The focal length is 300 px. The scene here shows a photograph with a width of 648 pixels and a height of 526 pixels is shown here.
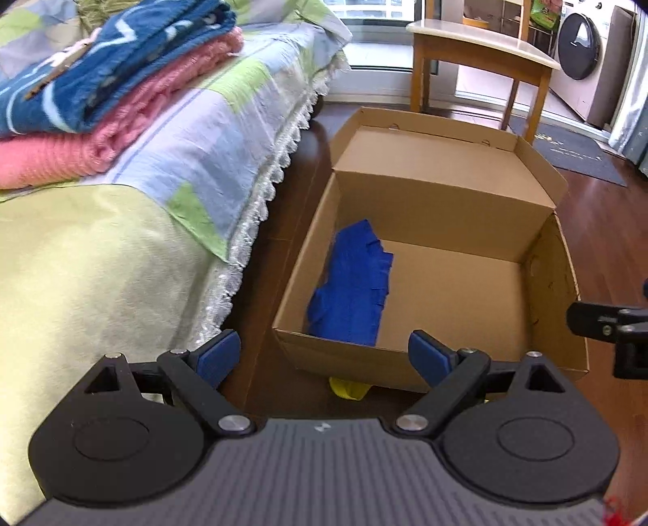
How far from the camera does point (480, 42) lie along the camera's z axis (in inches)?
18.04

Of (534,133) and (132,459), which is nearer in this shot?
(132,459)

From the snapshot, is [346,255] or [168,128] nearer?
[168,128]

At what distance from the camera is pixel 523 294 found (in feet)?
1.159

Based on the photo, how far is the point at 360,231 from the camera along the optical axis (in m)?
0.386

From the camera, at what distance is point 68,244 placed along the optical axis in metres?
0.194

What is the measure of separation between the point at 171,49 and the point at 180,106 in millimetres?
78

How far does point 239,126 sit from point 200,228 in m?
0.165

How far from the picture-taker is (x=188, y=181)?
297 mm

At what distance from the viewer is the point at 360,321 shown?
0.318 metres

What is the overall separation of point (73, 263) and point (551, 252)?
494mm

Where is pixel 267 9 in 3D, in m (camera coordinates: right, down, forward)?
(-0.166, -0.735, 0.627)

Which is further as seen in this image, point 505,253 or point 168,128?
point 505,253

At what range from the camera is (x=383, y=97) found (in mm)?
1063

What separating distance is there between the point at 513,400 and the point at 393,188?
1.082 ft

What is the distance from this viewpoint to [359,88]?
105.8cm

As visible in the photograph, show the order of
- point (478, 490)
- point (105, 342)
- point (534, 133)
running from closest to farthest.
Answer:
point (478, 490) < point (105, 342) < point (534, 133)

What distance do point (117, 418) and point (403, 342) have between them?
31.8 centimetres

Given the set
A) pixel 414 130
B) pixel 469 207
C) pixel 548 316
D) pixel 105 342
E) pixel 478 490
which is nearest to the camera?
pixel 478 490

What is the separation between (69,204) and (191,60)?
231 millimetres

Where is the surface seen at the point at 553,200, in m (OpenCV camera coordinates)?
(0.299, -0.083, 0.305)

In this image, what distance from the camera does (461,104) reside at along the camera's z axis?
40.08 inches

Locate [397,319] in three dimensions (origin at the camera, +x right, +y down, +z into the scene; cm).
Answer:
(8.7, 6.6, 35.0)
